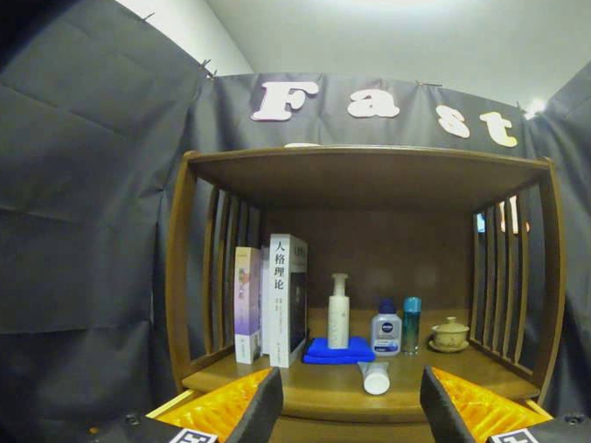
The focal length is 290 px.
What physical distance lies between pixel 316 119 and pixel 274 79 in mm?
403

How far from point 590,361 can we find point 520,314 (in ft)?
2.357

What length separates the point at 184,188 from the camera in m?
0.416

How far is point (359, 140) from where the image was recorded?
1.133 meters

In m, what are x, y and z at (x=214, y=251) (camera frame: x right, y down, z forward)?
(-0.156, 0.060, 0.532)

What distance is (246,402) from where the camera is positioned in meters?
0.098

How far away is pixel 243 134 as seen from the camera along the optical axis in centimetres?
116.9

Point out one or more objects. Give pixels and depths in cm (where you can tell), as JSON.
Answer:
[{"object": "lidded teacup", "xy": [449, 335], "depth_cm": 47.9}, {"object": "white pump bottle", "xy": [337, 310], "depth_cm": 54.5}, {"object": "small clear bottle", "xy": [387, 330]}, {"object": "white tube", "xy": [375, 378], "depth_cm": 32.4}, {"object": "top shelf", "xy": [369, 161], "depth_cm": 39.4}, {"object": "folded blue cloth", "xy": [349, 355], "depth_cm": 47.0}]

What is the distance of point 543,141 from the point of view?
105.2 centimetres

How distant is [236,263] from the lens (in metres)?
0.497

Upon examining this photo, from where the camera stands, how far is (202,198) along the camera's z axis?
93.0cm

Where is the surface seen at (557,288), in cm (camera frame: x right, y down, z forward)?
(32.9, 8.8, 24.1)

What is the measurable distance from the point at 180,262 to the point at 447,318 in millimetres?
545

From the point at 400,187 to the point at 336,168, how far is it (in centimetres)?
14.3

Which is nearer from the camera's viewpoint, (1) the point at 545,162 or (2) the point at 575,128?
(1) the point at 545,162

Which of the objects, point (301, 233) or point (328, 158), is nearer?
point (328, 158)

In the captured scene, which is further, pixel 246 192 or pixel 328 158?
pixel 246 192

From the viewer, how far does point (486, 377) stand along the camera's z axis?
1.051ft
